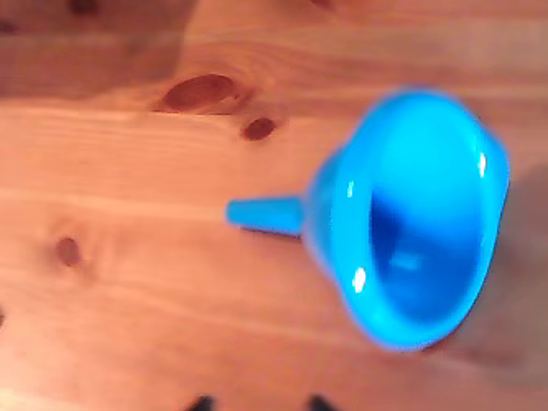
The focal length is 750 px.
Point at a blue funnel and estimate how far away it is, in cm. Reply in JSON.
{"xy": [418, 263], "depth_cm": 26.8}
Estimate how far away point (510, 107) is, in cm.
29.5
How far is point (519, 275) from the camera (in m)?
0.268
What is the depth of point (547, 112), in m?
0.289
